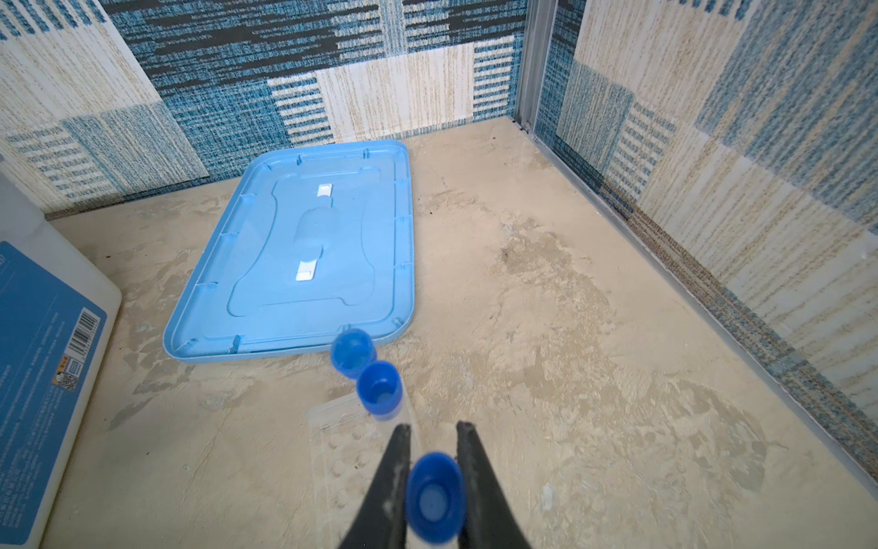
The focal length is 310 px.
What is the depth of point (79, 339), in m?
0.279
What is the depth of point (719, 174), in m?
0.312
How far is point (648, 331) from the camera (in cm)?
29.2
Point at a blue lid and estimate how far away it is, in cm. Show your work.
Location: (303, 271)
Edges: (200, 259), (413, 241)
Apparent size = sqrt((413 - 200)^2 + (259 - 241)^2) = 214 px
True size ≈ 25.0 cm
Depth = focal length * true size / apparent size = 310 * 25.0 / 214 = 36.2 cm
